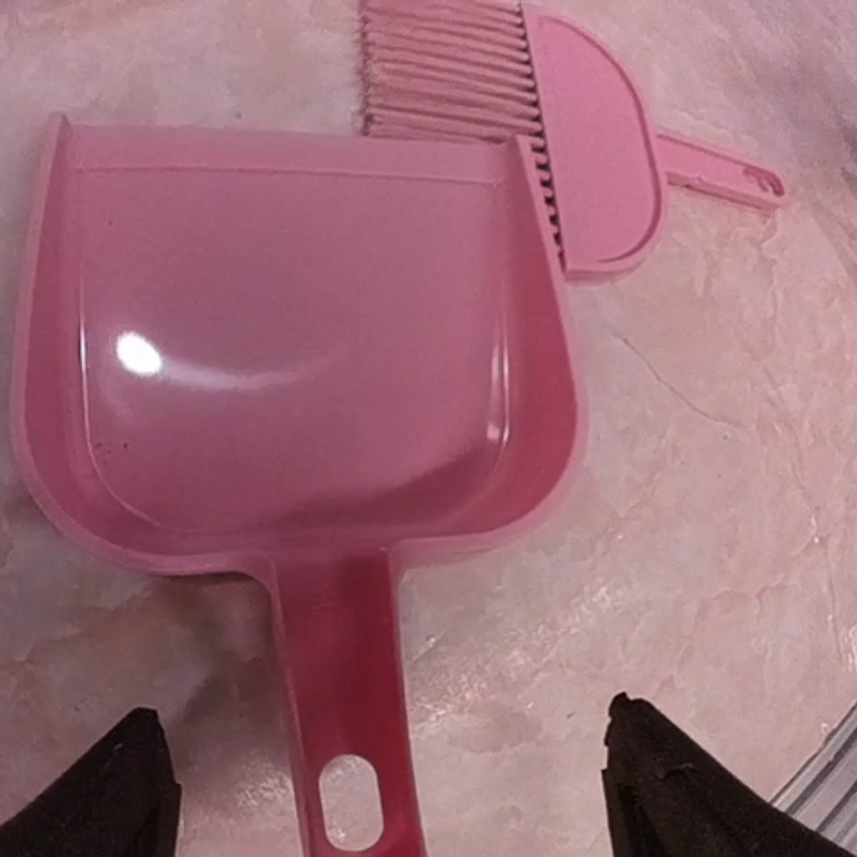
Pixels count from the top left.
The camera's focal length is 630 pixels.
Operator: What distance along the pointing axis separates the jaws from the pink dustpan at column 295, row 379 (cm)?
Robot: 9.6 cm
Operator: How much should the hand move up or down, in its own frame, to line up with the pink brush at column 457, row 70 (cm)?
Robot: up 11.5 cm
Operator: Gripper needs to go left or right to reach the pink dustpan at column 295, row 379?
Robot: left
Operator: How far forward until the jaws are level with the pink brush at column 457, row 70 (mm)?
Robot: 177 mm
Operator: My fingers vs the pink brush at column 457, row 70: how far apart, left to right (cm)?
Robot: right 2.7 cm
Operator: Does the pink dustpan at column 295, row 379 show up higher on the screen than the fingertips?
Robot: yes
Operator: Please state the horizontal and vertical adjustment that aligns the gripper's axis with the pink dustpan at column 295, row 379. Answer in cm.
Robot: left 2.4 cm, then up 2.5 cm
